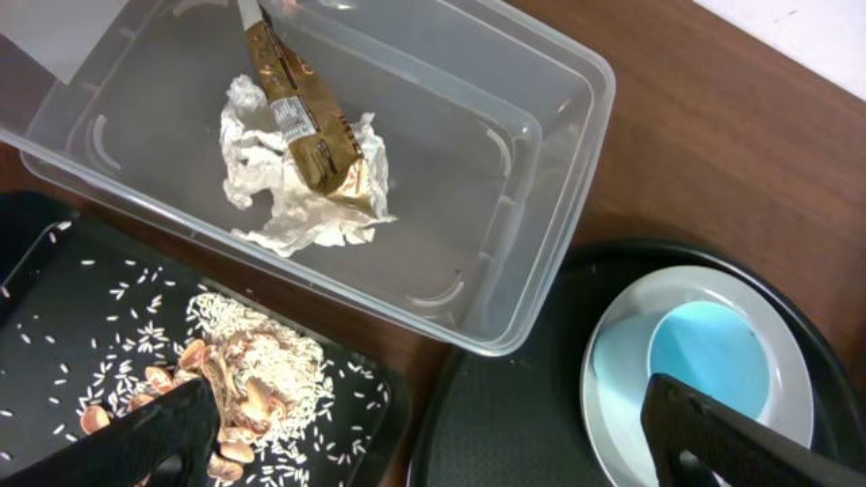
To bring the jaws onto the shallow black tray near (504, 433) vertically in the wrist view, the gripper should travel 183 mm down.
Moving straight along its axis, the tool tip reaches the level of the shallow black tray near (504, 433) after 148 mm.
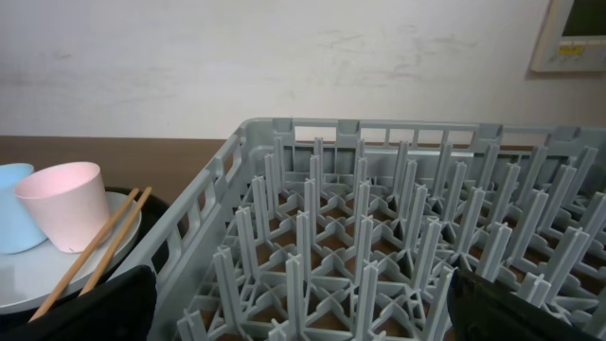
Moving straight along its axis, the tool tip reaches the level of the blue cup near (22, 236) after 205 mm.
